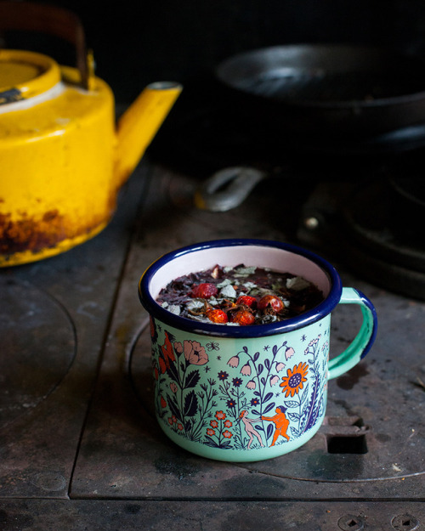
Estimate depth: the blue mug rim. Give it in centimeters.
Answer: 39.1
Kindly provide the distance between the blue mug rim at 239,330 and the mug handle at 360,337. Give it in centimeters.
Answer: 8.4
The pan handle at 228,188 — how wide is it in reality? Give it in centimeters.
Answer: 2.5
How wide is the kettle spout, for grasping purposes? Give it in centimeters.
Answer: 2.5
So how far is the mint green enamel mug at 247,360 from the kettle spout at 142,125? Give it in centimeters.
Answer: 26.7
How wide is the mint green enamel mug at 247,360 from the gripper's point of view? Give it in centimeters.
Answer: 10.0
